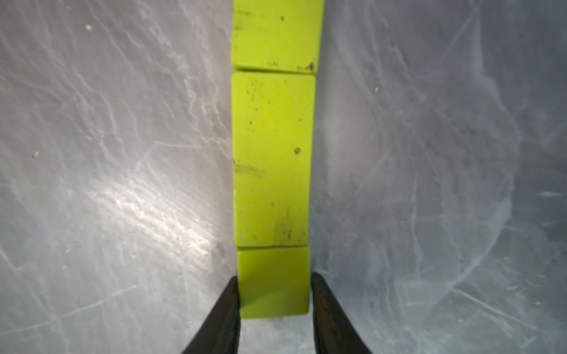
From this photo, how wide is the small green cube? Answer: 3.0 centimetres
